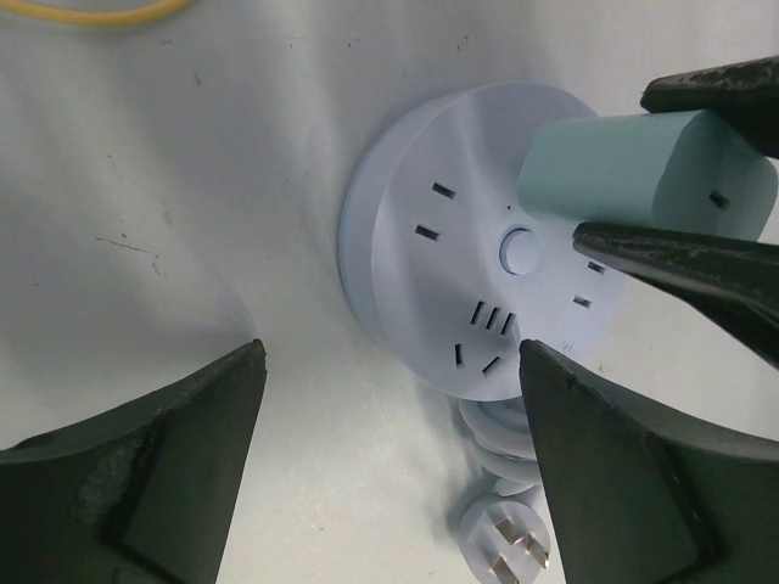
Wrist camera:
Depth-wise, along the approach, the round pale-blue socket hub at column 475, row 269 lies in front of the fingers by 0.7 inches.
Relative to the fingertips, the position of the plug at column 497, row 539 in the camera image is lower.
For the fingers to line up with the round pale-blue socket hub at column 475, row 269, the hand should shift 1.1 inches to the right.
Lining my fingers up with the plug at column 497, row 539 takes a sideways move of 1.7 inches to the right.
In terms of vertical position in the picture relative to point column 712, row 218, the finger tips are further down.
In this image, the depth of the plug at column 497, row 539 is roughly 7.6 inches.
